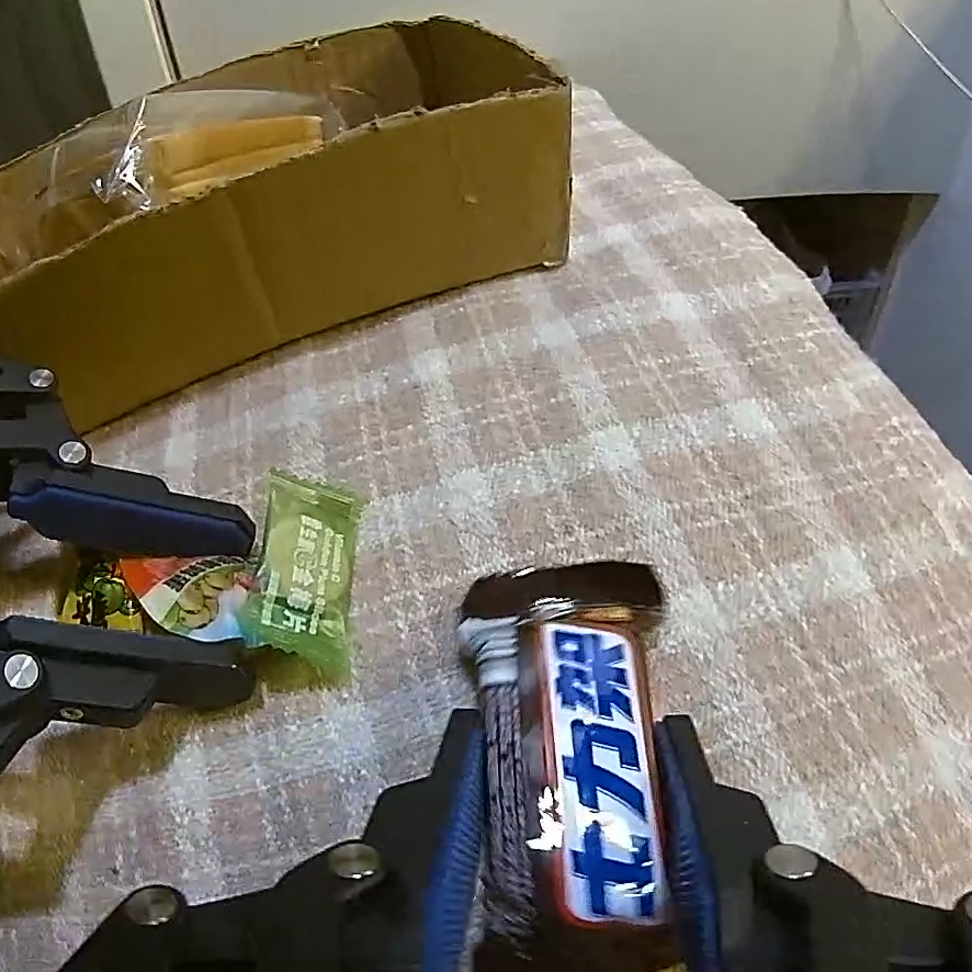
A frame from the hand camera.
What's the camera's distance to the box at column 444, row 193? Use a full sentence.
From the viewpoint of this photo, the box at column 444, row 193 is 17.0 centimeters away.
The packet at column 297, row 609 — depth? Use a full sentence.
The depth of the packet at column 297, row 609 is 13.5 centimeters.
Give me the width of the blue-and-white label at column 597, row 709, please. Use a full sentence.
The blue-and-white label at column 597, row 709 measures 1.6 centimeters across.
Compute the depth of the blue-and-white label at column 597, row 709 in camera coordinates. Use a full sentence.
The distance between the lens and the blue-and-white label at column 597, row 709 is 11.2 centimeters.
